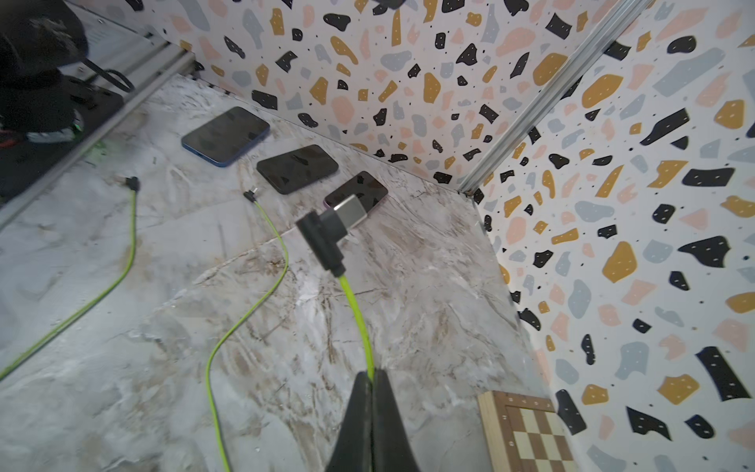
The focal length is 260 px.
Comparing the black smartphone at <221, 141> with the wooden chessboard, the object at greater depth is the black smartphone.
